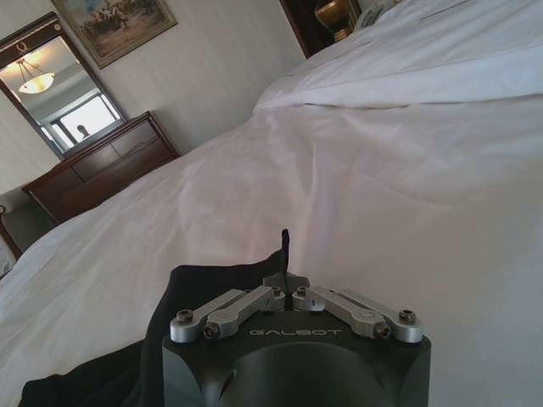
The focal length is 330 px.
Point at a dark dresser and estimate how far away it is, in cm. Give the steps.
Location: (89, 177)
Endpoints: (41, 206), (163, 133)
Size in pixels = sqrt((163 - 41)^2 + (206 - 133)^2) = 142 px
Physical size ≈ 113.7 cm
Depth = focal length * physical size / size in pixels = 330 * 113.7 / 142 = 264.2 cm
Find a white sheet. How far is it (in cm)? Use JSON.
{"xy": [410, 207], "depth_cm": 29.3}
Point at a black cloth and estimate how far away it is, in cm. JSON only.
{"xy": [123, 377], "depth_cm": 28.2}
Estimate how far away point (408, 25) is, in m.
0.664
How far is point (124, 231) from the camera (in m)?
0.703
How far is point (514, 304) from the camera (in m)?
0.165
